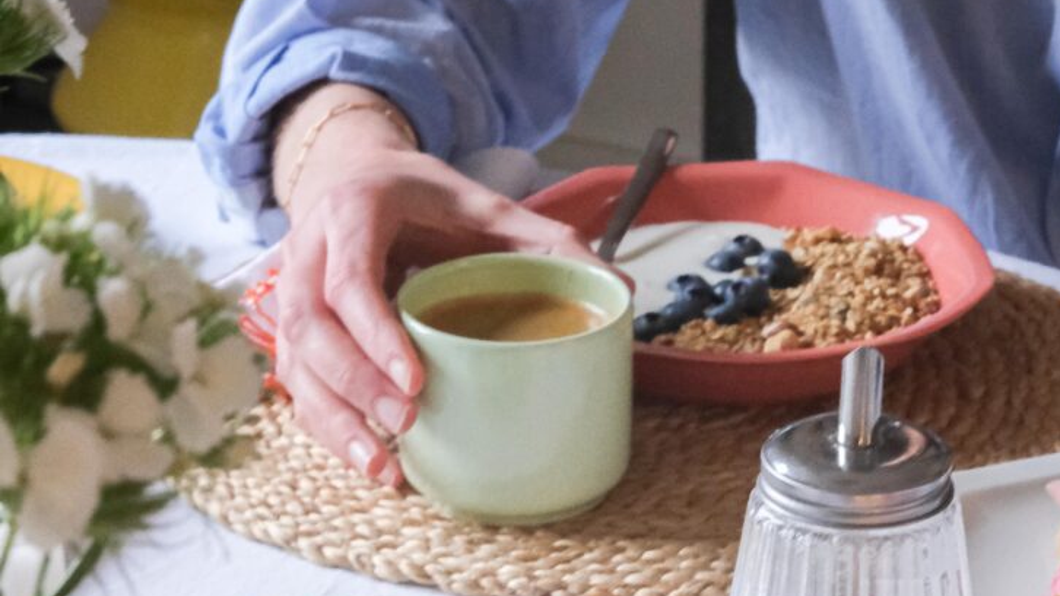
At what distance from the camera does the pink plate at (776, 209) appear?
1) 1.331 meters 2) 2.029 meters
1

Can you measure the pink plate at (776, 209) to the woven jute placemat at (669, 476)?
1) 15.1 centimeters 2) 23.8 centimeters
2

